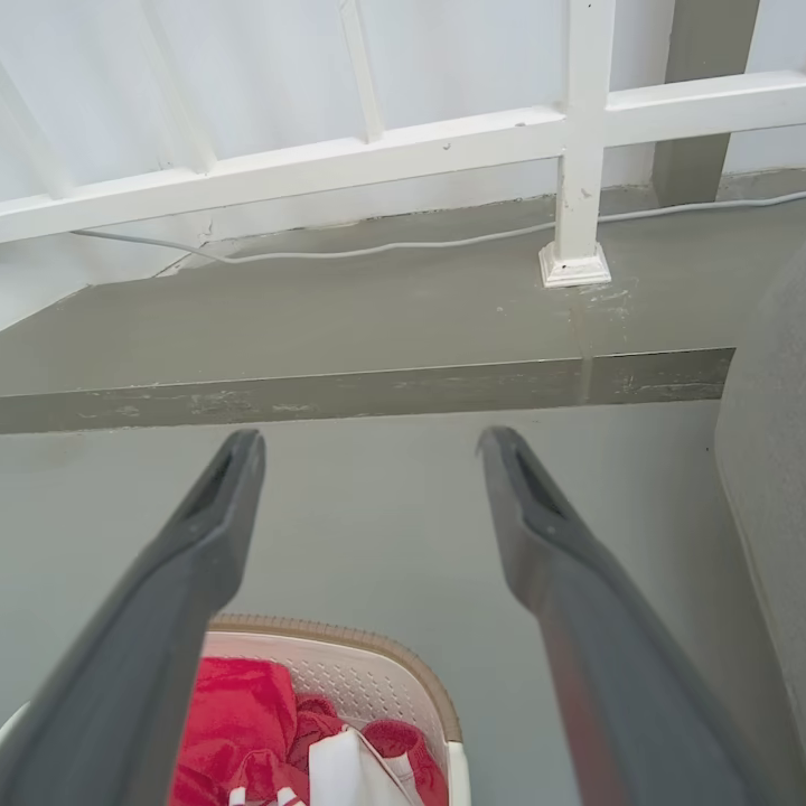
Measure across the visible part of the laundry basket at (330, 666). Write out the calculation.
Actual size ≈ 15.6 cm
Endpoints: (246, 615), (463, 748)
Size in pixels = √((463 - 246)² + (748 - 615)²) = 255 px
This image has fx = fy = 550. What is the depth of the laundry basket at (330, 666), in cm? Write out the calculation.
Depth = focal length × actual size / size in pixels = 550 × 15.6 / 255 = 33.6 cm
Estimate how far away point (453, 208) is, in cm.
84.7
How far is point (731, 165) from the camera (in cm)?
71.5
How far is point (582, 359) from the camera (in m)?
0.555
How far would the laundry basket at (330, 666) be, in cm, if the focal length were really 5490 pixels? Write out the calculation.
Depth = focal length × actual size / size in pixels = 5490 × 15.6 / 255 = 335.9 cm
